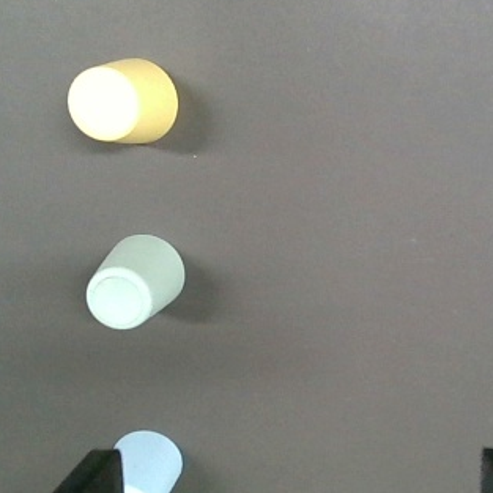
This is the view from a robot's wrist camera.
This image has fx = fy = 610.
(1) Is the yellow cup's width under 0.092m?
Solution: Yep.
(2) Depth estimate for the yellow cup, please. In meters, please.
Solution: 0.473m.
